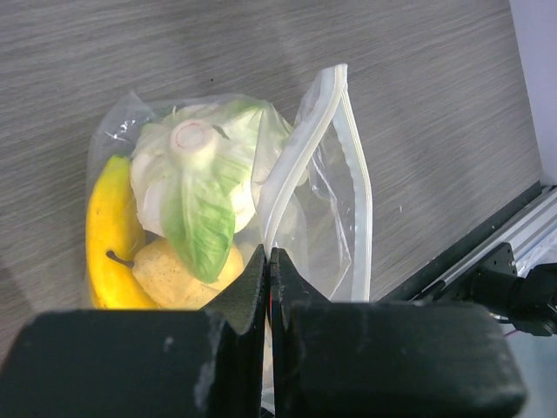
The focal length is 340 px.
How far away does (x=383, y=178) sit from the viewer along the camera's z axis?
448 millimetres

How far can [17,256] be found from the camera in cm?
27.5

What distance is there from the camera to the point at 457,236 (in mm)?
521

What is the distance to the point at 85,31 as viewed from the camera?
0.29 metres

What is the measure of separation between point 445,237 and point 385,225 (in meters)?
0.12

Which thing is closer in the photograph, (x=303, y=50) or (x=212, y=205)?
(x=212, y=205)

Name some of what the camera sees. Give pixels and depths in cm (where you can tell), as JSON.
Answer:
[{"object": "yellow plastic banana", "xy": [104, 235], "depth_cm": 22.3}, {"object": "yellow-orange round fruit", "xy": [178, 274], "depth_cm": 22.1}, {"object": "clear crinkly zip-top bag", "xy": [326, 200]}]

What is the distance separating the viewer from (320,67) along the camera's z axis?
398mm

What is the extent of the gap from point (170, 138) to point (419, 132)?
369 mm

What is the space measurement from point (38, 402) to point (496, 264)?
645 mm

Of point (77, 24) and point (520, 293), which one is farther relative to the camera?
point (520, 293)

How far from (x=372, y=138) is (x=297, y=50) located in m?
0.14

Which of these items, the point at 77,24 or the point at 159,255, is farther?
the point at 77,24

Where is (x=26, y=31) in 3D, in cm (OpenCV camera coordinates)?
(-20.3, -14.4, 27.2)

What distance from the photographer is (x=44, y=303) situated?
28.4cm

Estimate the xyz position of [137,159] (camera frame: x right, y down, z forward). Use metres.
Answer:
(-0.095, -0.034, 0.228)

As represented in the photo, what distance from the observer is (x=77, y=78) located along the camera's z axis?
288 mm

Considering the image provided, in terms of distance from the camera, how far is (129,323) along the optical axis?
33mm
